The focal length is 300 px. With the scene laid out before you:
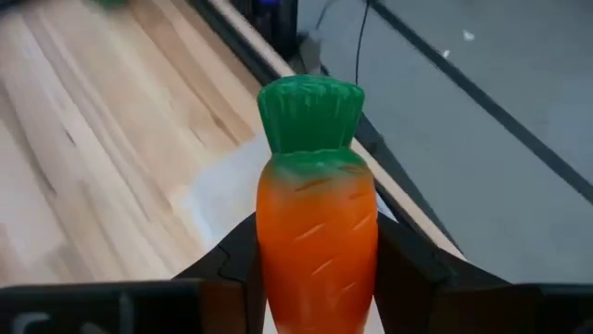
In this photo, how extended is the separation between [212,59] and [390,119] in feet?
3.491

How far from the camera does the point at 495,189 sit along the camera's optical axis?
121.9 centimetres

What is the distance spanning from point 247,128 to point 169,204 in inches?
4.54

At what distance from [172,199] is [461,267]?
290mm

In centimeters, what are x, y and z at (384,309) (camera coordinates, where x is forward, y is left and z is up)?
(8.7, -2.7, -4.1)

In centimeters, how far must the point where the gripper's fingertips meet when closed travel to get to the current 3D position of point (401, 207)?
21.3

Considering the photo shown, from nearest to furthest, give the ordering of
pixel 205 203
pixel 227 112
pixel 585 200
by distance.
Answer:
pixel 205 203
pixel 227 112
pixel 585 200

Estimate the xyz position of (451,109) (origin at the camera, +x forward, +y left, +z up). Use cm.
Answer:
(132.4, -69.8, 26.8)

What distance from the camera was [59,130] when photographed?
0.329 meters

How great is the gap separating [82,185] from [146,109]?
0.103m

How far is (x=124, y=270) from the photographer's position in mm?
283

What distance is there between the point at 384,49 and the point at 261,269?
4.971 feet

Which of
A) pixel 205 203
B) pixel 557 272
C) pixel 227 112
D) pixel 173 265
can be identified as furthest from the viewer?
pixel 557 272

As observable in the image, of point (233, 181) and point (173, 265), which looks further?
point (233, 181)

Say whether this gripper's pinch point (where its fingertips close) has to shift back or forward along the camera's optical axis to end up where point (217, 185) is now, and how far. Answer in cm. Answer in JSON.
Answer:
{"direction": "forward", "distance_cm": 20.5}

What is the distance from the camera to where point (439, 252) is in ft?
0.239

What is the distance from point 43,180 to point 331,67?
48.54 inches

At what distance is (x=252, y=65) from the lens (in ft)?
1.154

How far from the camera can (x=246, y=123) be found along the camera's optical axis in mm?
339

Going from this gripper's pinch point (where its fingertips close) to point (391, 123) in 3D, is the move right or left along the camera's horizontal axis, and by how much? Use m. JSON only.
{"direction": "right", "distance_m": 0.407}

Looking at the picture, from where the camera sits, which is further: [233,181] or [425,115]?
[425,115]

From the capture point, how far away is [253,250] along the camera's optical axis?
73 mm

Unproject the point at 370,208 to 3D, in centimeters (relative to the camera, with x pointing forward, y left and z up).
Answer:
(8.3, -2.1, -1.1)

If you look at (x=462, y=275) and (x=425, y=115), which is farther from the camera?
(x=425, y=115)

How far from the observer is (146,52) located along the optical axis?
1.209 ft

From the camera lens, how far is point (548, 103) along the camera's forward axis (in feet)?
4.492

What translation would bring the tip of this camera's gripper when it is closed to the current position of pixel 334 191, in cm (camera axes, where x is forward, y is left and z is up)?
(-3.0, 0.0, 1.3)
